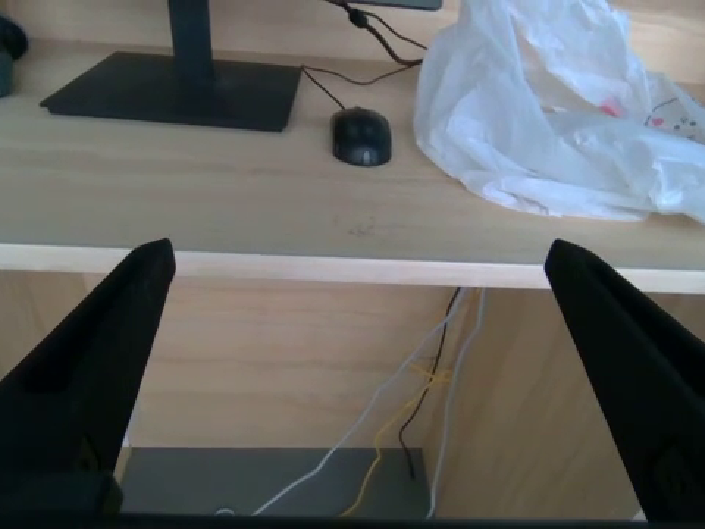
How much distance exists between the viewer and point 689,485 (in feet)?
0.260

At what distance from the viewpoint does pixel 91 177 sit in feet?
1.112

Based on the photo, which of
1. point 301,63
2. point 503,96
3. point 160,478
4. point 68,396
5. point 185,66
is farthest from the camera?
point 160,478

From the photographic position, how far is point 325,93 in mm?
544

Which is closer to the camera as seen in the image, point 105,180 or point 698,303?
point 105,180

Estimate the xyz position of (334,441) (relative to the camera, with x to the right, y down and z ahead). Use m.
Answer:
(-0.050, 0.443, 1.187)

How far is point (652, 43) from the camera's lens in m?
0.731

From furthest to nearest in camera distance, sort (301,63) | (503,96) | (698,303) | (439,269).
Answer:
(301,63)
(698,303)
(503,96)
(439,269)

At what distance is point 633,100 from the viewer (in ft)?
1.697

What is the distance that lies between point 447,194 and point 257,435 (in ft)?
3.161

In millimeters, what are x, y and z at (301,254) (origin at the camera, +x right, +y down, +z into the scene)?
(-31, -5, 286)

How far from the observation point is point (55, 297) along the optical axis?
736 mm

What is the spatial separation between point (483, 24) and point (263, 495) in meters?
1.035

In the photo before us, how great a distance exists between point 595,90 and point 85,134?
1.677 feet

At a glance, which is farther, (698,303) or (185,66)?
(185,66)

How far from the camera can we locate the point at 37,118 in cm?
41.4

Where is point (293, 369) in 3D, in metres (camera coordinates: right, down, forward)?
(-0.131, 0.226, 1.019)

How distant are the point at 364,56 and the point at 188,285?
500 millimetres

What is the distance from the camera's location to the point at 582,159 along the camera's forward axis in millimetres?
339

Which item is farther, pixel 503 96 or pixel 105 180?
pixel 503 96

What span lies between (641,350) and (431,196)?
284 millimetres

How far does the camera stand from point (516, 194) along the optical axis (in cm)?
36.2

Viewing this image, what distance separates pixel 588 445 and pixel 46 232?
2.015 feet
